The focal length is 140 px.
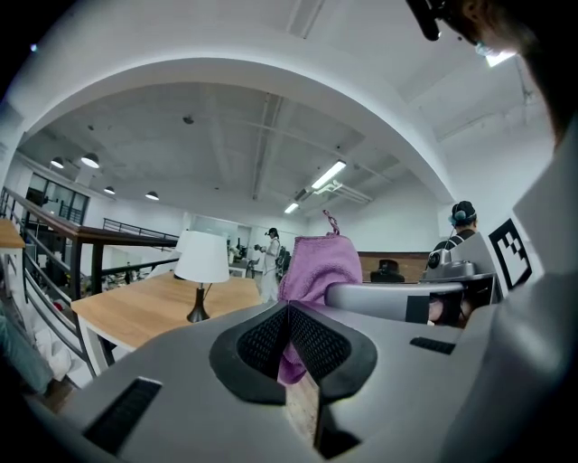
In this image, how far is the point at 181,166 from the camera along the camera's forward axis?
4223 mm

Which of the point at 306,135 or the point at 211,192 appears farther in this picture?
the point at 211,192

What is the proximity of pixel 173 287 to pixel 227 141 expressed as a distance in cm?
371.6

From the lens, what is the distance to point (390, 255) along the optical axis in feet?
8.973

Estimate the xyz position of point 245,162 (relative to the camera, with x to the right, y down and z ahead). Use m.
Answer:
(-1.339, -2.220, 3.918)

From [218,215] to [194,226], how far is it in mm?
1396

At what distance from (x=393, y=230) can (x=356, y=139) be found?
7.075 feet

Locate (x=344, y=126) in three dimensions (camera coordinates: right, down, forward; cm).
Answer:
(107.3, -202.0, 208.8)

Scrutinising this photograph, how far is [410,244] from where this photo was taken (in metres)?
2.282

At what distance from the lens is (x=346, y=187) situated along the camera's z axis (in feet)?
9.883

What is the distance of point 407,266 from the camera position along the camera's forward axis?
2.279 meters

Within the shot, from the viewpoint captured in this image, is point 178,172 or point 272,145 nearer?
point 272,145

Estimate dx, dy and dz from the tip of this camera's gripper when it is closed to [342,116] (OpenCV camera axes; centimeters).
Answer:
(42.6, -97.5, 73.2)

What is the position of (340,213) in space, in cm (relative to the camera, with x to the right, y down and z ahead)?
(184.9, -67.0, 462.9)

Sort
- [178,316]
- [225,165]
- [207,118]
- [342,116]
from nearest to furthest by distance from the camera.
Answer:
[178,316]
[342,116]
[207,118]
[225,165]

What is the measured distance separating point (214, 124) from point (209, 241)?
3.505 metres

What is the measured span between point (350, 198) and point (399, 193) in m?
1.211

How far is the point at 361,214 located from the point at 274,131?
124.34 inches

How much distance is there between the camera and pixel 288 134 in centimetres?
206.4

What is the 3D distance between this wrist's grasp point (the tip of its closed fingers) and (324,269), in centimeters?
3.8

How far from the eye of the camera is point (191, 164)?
4.084 meters

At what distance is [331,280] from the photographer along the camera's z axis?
125mm

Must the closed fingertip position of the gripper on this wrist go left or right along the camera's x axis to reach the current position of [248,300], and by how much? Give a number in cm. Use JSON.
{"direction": "left", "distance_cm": 27.2}

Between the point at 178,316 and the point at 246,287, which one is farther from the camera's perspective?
the point at 246,287

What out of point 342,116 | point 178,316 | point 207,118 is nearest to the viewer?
point 178,316

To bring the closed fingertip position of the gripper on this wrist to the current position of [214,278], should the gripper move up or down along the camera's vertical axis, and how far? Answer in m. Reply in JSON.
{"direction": "down", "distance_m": 0.112}

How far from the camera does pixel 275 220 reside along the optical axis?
6530mm
